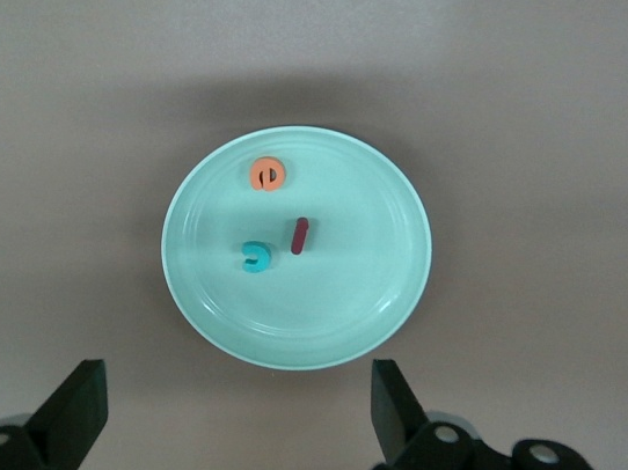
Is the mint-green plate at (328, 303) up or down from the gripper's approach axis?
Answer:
down
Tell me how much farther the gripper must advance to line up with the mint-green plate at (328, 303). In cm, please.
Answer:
20
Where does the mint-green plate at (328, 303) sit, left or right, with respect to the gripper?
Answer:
right
